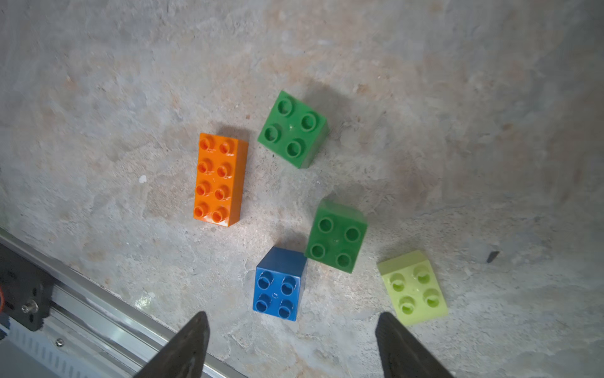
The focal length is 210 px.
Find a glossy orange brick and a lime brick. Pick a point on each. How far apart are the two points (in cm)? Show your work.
Glossy orange brick: pixel (223, 152), depth ≈ 15.4 cm
Lime brick: pixel (407, 273), depth ≈ 14.3 cm
Gap in the image plane ≈ 15.0 cm
Depth gap = 15.4 - 14.3 = 1.1 cm
Distance = √(gap in the image plane² + depth gap²) = √(15.0² + 1.1²) = 15.0 cm
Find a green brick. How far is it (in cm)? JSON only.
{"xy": [294, 133], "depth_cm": 12.7}
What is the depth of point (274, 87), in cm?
16.3
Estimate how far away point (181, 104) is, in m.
0.181
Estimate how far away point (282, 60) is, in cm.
15.9
